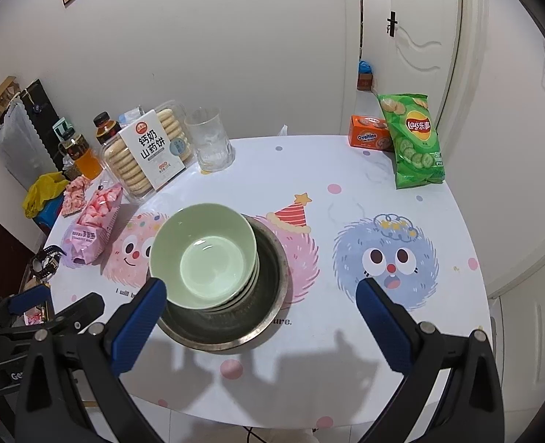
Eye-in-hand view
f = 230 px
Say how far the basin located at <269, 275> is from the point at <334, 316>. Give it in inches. Around 4.0in, point to point.
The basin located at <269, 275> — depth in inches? Looks like 10.8in.
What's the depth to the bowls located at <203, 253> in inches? The bowls located at <203, 253> sits about 10.5in away.
